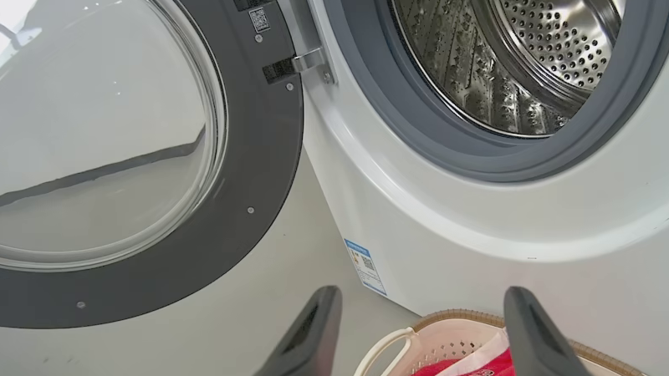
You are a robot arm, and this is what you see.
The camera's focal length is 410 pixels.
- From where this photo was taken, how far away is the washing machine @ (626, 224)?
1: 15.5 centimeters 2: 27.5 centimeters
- 2
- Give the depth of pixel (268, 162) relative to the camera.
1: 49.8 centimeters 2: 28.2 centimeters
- 1
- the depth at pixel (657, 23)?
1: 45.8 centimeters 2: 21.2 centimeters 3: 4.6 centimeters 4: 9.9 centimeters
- 2
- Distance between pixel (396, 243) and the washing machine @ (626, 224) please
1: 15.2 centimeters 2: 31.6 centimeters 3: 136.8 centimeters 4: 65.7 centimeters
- 2
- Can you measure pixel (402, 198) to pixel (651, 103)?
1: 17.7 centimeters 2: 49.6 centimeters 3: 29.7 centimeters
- 3
